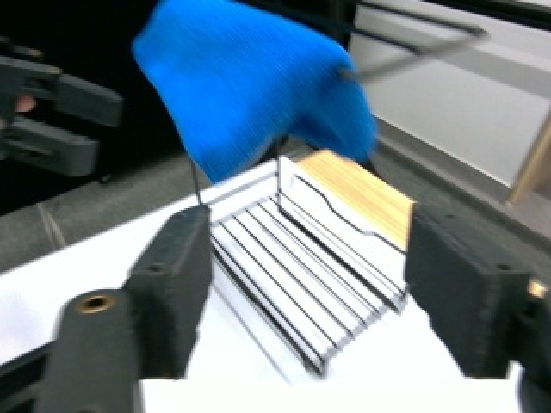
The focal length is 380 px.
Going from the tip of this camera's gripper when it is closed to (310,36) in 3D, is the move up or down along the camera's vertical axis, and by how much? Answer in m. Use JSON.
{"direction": "up", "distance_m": 0.081}

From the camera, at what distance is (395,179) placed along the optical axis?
1511mm

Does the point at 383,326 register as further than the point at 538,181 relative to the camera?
No

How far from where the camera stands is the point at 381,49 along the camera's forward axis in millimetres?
1520

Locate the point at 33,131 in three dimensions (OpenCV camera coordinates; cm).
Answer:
(-12.8, -4.0, 19.7)

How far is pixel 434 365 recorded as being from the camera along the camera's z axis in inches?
13.15

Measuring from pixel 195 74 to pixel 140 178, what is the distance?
1445 mm

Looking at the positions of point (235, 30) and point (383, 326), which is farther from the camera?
point (383, 326)

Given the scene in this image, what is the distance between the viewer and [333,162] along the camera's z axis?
1.951 ft

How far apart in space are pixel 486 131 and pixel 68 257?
1368 millimetres

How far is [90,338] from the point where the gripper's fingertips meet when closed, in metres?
0.068

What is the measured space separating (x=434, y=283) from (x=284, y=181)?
45.4cm

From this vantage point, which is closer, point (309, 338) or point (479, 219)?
point (309, 338)

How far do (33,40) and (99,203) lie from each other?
613 millimetres

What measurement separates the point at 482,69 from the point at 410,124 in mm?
370

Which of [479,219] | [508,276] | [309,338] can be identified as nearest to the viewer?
[508,276]

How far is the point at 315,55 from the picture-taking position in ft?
0.522

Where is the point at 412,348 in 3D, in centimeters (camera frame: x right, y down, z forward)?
(12.7, 13.2, 34.6)

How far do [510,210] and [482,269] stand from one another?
152.0 centimetres

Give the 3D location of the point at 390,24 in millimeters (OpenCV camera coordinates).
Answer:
(445, -705, 1442)

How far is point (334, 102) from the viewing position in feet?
0.572

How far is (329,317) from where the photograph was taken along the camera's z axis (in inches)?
14.65

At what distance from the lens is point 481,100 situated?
1.288 m

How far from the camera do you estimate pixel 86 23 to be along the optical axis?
3.480ft

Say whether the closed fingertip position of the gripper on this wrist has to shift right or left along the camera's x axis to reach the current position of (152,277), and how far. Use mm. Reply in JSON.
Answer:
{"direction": "left", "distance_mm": 32}

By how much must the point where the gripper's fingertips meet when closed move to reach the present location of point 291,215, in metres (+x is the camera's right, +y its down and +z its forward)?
(0.012, 0.006, 0.369)

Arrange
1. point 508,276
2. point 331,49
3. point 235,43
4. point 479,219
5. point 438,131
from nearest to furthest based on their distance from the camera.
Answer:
point 508,276
point 331,49
point 235,43
point 479,219
point 438,131
